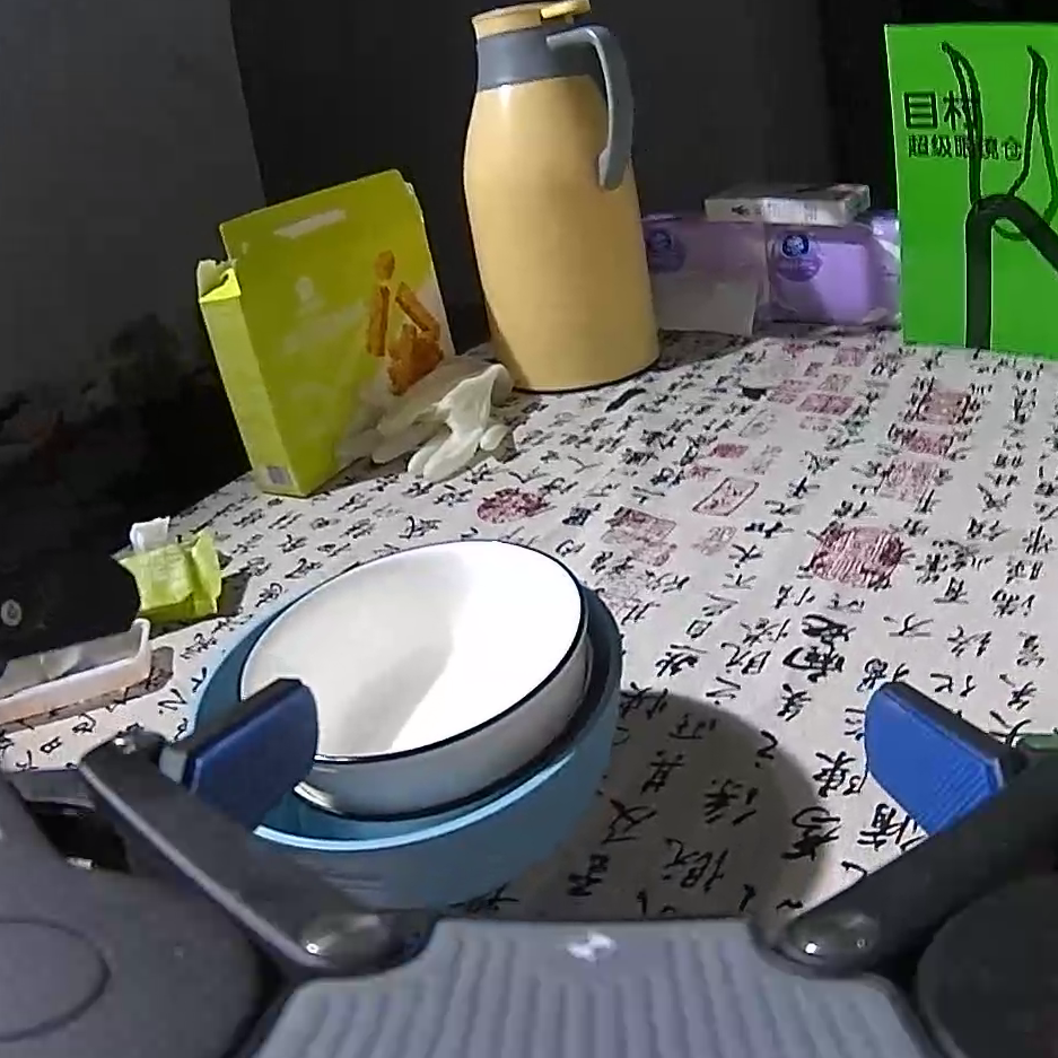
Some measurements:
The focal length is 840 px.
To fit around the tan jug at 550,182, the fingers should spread 13.6 centimetres.
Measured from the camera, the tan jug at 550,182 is 61.6 centimetres away.
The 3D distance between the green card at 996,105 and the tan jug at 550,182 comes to 36.3 centimetres.
